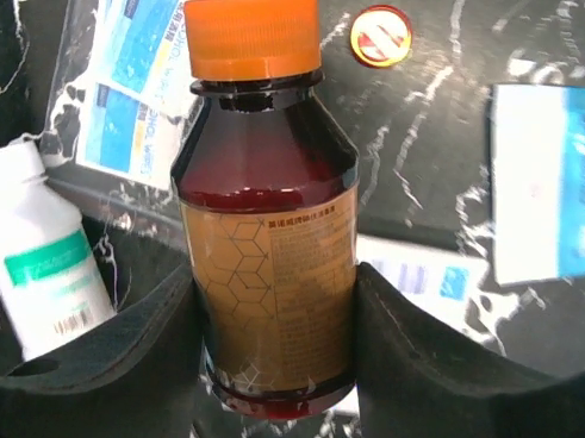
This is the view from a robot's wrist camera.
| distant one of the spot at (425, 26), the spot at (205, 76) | spot at (425, 26) |
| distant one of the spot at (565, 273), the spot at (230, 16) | spot at (565, 273) |
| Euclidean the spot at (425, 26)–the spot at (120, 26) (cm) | 13.2 |
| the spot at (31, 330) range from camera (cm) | 22.9 |
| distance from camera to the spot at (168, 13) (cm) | 21.6 |
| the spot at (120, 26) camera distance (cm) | 22.0 |
